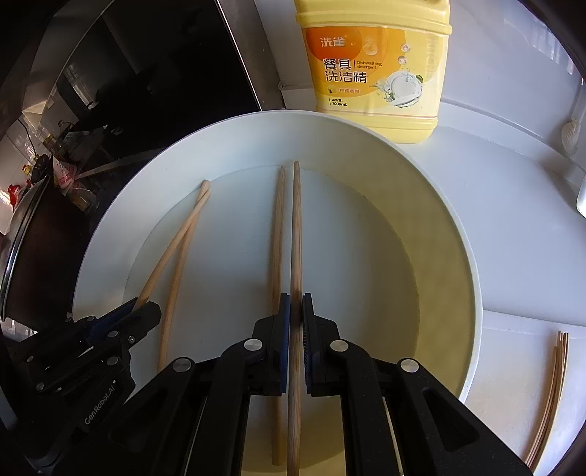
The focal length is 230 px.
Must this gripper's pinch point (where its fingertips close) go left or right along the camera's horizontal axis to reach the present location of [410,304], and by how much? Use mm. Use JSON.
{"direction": "right", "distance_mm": 74}

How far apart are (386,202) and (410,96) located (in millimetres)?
121

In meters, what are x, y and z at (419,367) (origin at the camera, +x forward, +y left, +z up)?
(0.060, -0.043, -0.040)

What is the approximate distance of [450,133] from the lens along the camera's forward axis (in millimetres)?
215

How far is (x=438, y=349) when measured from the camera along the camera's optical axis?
9.1 centimetres

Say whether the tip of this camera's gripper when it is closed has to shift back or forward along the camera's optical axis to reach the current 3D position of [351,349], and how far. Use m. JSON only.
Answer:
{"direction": "back", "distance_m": 0.057}

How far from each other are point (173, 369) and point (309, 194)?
157 millimetres

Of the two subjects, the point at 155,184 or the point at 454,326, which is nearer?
the point at 454,326

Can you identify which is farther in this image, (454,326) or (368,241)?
(368,241)

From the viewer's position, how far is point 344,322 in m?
0.14

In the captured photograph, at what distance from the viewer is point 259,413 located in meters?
0.12

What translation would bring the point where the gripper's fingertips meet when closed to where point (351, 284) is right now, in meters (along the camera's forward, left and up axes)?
(0.015, -0.036, 0.014)

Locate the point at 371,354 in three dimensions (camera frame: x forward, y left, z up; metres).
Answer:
(0.123, -0.047, -0.065)

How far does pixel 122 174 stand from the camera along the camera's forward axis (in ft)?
1.17

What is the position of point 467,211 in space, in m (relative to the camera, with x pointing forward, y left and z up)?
(0.167, -0.166, 0.037)

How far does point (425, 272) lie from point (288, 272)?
3.59 inches

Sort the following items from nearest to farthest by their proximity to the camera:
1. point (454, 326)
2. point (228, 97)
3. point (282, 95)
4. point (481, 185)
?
point (454, 326) < point (481, 185) < point (228, 97) < point (282, 95)

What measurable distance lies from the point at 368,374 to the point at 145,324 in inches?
5.36

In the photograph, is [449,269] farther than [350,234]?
No

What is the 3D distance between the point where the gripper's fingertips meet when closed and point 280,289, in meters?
0.03

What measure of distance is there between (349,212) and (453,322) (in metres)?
0.11

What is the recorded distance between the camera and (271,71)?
0.23 metres

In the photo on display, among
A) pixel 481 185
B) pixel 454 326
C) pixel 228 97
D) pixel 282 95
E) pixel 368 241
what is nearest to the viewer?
pixel 454 326

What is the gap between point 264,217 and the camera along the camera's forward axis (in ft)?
0.59

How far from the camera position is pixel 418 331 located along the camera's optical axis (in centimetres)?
12.1

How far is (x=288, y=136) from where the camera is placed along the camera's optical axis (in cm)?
16.8

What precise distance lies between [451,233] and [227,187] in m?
0.19
